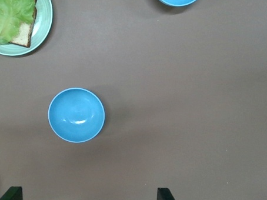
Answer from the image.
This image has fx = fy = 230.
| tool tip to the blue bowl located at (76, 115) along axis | 42.8 centimeters |
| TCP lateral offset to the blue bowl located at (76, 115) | left by 6.6 centimeters |
